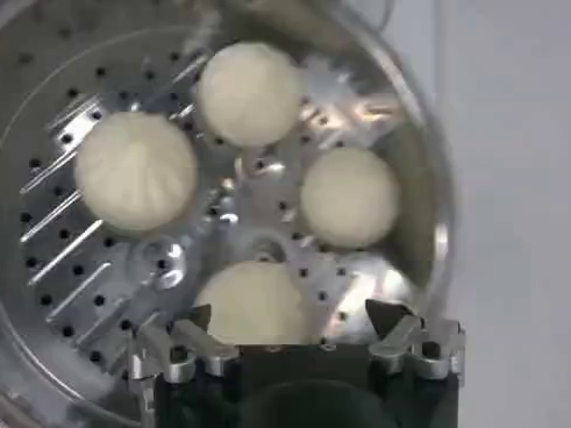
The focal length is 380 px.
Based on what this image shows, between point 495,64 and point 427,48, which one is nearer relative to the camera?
point 495,64

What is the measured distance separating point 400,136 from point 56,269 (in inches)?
9.68

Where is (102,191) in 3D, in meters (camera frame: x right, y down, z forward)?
(-0.103, -0.013, 0.210)

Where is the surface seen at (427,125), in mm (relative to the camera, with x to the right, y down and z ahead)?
(94, -59, 255)

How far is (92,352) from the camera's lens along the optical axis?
8.88 inches

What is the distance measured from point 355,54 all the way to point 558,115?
0.868ft

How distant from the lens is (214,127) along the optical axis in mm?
260

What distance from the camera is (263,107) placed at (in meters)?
0.25

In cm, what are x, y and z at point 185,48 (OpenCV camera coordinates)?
(-7.5, -12.4, 28.3)

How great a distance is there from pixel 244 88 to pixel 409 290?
0.17 m

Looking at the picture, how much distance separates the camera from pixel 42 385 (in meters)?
0.20

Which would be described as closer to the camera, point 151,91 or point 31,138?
point 31,138

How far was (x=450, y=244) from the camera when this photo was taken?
249 millimetres

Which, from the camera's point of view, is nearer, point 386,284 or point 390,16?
point 386,284

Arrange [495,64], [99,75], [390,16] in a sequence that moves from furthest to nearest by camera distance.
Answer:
[390,16], [495,64], [99,75]

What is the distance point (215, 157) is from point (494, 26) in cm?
43.3

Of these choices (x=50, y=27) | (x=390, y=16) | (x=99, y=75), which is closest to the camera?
(x=50, y=27)

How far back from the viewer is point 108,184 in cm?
21.0

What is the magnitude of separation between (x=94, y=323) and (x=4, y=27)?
16.8 centimetres

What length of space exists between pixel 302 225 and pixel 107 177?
141mm

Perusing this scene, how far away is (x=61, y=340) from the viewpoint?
220 mm

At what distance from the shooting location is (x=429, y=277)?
0.25 m

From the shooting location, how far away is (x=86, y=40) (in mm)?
248
